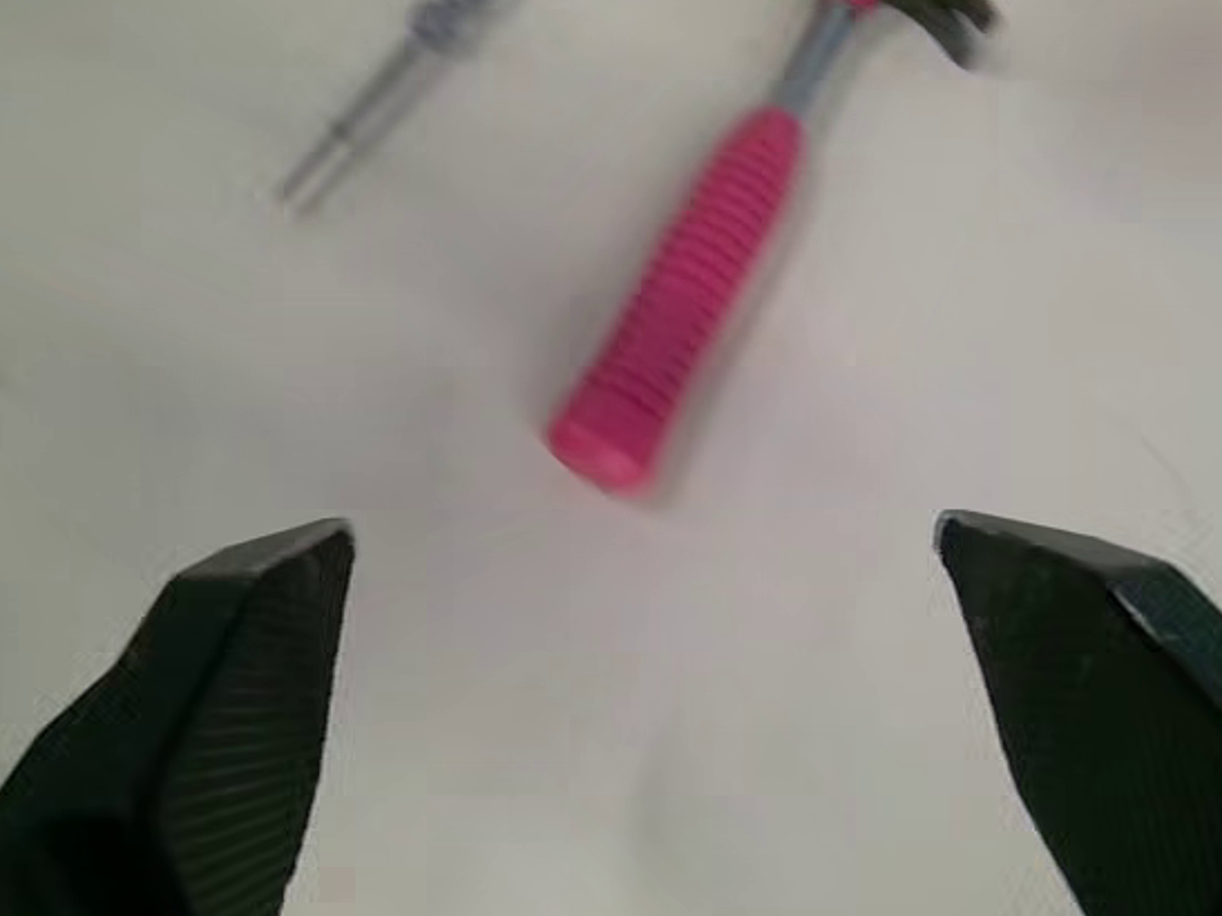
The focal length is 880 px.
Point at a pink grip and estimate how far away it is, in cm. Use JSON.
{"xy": [611, 427], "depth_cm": 17.5}
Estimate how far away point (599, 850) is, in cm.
15.6
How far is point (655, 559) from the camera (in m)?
0.178
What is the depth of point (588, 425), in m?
0.175
